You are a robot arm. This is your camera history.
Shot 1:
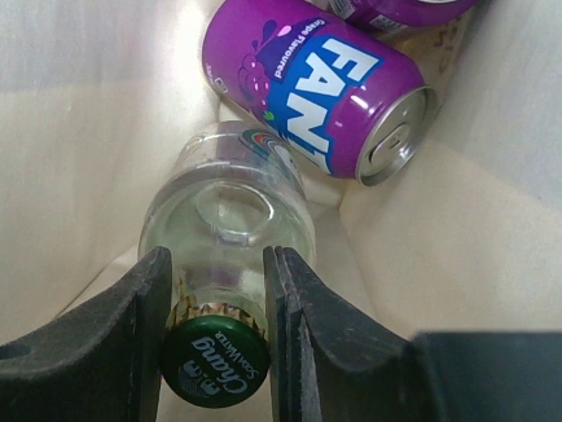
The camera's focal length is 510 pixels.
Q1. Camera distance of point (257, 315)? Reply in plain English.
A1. Roughly 12.6 centimetres from the viewpoint.

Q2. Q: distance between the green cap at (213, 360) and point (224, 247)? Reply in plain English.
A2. About 4.5 centimetres.

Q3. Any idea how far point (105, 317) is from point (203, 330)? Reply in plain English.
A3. 3.1 centimetres or so.

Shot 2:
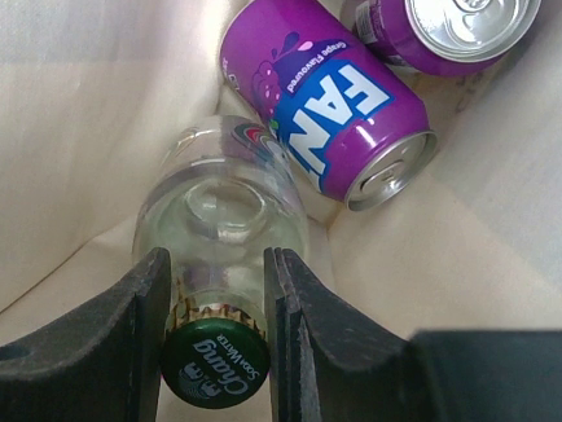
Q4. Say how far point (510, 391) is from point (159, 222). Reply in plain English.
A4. That's roughly 14.0 centimetres.

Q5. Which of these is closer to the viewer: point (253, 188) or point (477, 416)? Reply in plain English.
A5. Pretty sure it's point (477, 416).

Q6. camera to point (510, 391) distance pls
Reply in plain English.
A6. Depth: 3.3 centimetres.

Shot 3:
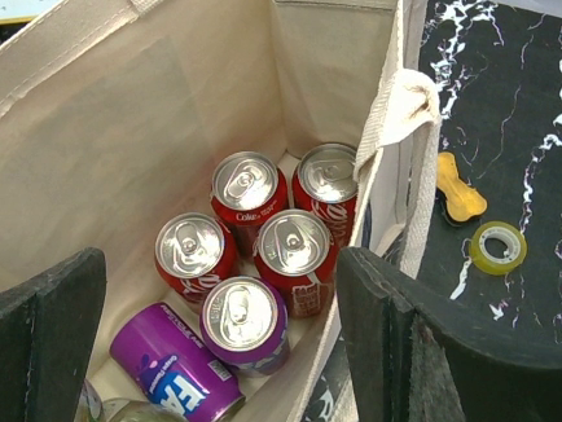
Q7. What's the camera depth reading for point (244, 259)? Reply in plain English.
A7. Close to 43.3 centimetres.

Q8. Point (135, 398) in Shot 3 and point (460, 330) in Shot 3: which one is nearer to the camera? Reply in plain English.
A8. point (460, 330) in Shot 3

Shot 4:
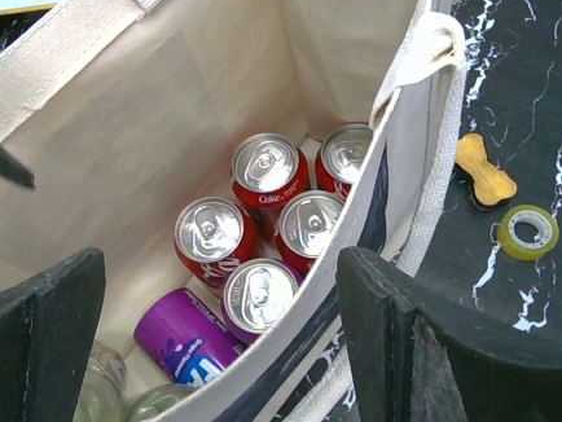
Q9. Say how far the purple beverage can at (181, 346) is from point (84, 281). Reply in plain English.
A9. Around 28.9 centimetres.

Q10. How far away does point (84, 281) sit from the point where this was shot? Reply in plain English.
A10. It's roughly 12.9 centimetres from the lens.

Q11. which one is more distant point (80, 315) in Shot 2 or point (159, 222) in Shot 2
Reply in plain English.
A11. Point (159, 222) in Shot 2, by depth.

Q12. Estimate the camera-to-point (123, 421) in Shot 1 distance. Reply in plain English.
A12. The camera is 8.6 centimetres from point (123, 421) in Shot 1.

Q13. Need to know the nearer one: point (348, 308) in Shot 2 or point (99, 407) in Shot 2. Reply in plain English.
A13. Point (99, 407) in Shot 2 is in front.

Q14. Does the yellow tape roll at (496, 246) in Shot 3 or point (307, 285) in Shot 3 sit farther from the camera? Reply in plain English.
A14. Looks like the yellow tape roll at (496, 246) in Shot 3.

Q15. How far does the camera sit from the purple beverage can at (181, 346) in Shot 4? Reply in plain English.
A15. 40.3 centimetres.

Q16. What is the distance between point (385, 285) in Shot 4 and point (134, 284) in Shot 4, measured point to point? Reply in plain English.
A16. About 34.6 centimetres.

